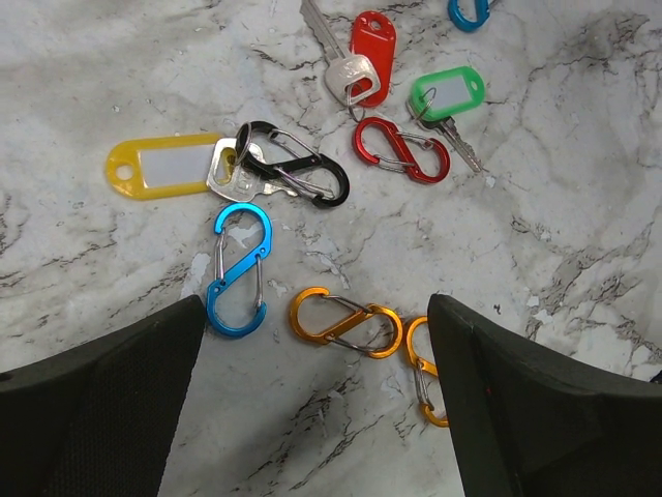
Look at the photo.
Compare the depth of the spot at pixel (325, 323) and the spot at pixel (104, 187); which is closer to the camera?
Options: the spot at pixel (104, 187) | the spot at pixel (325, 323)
the spot at pixel (104, 187)

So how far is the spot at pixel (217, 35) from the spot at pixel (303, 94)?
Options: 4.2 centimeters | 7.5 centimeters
4.2 centimeters

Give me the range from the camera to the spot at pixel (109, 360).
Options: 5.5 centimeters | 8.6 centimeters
8.6 centimeters

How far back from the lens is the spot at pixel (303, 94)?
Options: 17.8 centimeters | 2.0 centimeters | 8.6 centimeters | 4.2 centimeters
17.8 centimeters

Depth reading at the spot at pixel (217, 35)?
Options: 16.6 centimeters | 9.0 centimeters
16.6 centimeters

